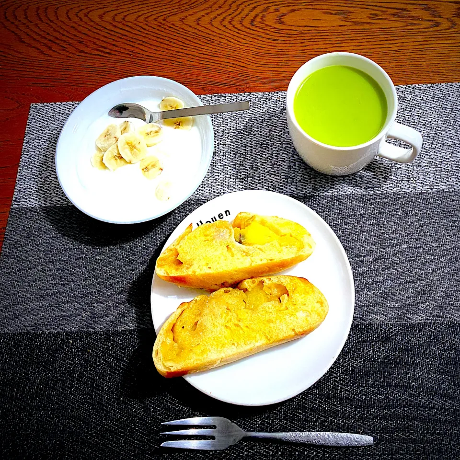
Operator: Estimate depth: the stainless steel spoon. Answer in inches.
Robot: Its depth is about 24.8 inches.
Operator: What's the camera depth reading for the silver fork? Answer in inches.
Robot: It's roughly 21.9 inches from the lens.
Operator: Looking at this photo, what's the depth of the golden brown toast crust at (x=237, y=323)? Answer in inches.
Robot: I'd say 21.4 inches.
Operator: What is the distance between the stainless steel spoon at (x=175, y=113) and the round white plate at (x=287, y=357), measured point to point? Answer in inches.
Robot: Just about 9.6 inches.
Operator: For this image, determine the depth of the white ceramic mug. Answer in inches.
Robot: Approximately 22.0 inches.
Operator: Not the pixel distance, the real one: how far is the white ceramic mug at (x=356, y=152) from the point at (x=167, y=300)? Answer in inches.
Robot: Roughly 7.8 inches in a straight line.
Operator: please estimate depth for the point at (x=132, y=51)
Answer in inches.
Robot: Close to 27.4 inches.
